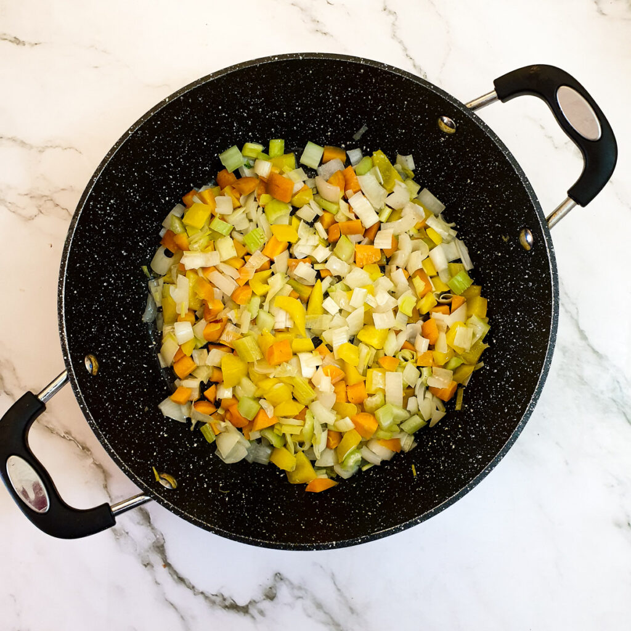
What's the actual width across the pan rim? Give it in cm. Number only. 28.4
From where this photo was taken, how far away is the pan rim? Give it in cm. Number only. 49.6
